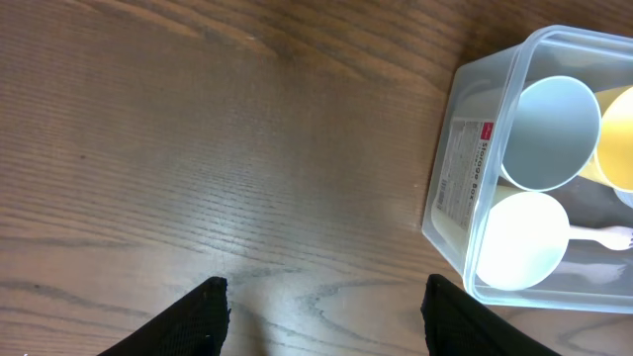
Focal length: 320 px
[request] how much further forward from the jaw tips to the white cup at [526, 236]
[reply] The white cup at [526, 236] is 116 mm ahead.
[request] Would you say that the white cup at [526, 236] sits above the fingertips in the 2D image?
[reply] Yes.
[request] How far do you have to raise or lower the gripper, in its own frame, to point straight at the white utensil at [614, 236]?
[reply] It's 130 mm down.
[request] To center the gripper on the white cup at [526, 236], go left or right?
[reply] My answer: right.
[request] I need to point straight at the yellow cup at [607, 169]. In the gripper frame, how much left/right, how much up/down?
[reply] Move 207 mm right and 22 mm down.
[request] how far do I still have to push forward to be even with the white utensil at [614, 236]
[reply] 203 mm ahead.
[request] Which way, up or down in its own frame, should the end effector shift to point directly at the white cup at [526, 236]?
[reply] You'd move down.
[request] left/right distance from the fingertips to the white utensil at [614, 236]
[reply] Approximately 310 mm right.
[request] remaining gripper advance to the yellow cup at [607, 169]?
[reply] Approximately 137 mm.
